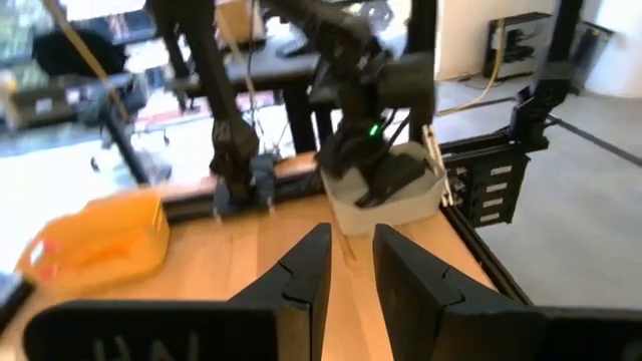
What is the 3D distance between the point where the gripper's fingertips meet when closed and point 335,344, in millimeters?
349

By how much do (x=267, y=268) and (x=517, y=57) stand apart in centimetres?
353.6

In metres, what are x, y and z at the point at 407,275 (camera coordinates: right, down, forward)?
(0.019, 0.021, 0.073)

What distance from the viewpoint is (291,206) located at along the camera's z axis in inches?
25.58

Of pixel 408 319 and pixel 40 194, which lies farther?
pixel 40 194

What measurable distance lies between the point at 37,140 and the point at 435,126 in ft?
12.360

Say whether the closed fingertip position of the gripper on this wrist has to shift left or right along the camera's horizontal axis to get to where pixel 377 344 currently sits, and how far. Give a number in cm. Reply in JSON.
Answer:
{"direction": "right", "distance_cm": 5.6}

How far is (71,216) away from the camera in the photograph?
0.589 meters

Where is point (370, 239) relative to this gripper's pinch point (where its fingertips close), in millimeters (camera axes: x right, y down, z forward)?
(68, 75, 438)

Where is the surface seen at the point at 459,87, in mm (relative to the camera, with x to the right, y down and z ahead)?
(1309, -923, 3114)

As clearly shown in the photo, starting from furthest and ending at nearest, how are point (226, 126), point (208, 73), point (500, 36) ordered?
point (500, 36), point (226, 126), point (208, 73)

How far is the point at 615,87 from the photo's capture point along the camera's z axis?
99.69 inches

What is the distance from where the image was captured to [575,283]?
129.4 cm

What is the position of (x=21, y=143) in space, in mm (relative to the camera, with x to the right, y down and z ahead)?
(-2970, -390, 3157)

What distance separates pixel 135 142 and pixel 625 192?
9.673 ft

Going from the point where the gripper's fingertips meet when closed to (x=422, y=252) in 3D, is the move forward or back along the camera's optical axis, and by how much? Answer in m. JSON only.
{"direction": "back", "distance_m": 0.027}

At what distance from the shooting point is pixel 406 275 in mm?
73

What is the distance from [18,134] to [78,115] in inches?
14.10

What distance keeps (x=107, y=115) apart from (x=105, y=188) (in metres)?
0.896

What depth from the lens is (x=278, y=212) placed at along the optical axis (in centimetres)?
64.0

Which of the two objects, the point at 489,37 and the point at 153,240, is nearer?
the point at 153,240

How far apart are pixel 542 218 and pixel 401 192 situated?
1405 mm

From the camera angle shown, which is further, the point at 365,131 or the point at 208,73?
the point at 208,73

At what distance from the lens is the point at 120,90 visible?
205.3cm

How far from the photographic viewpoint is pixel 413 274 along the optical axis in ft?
0.230

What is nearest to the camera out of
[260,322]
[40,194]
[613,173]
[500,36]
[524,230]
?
[260,322]

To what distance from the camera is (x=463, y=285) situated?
6.5cm
